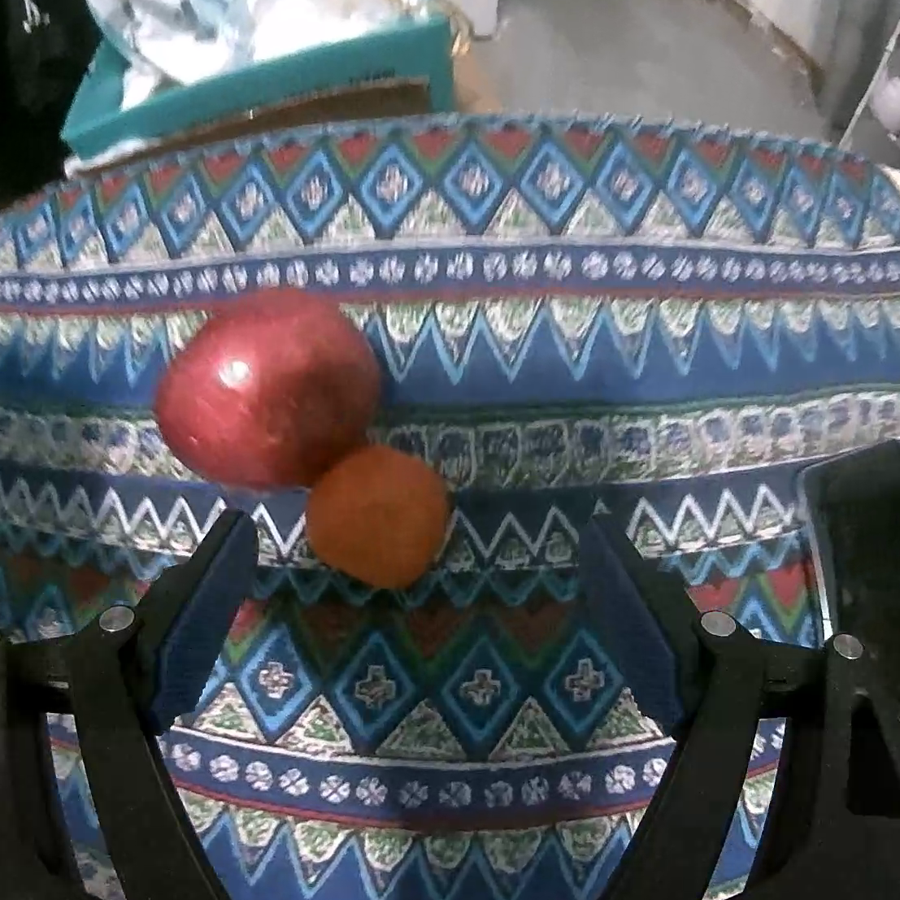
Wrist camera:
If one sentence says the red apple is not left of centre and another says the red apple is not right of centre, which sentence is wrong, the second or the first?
the first
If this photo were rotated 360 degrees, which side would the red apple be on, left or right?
left
